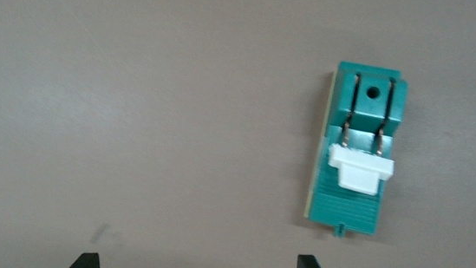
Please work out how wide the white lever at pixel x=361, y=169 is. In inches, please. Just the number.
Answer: 1.0
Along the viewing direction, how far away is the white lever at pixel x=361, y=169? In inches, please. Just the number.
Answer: 8.3
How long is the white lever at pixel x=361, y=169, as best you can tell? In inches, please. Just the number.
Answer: 1.5
